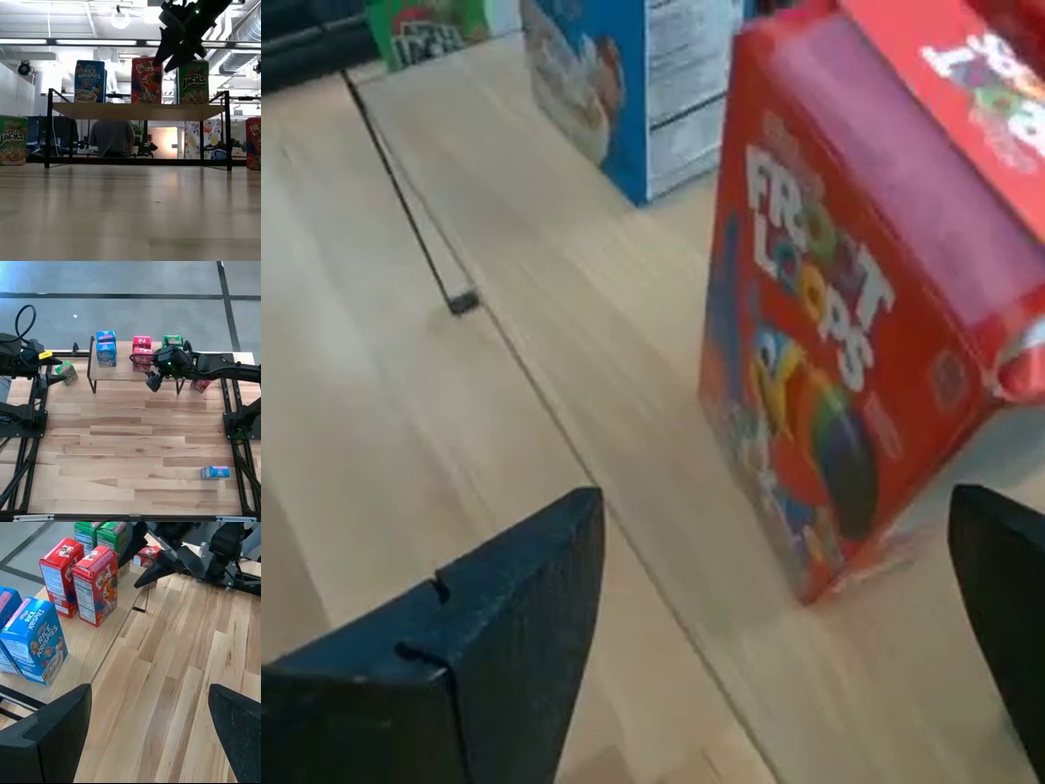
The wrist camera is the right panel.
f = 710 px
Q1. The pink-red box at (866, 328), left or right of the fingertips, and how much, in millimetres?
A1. Estimate: 12mm right.

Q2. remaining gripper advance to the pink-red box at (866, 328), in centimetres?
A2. 1.1cm in the pointing direction.

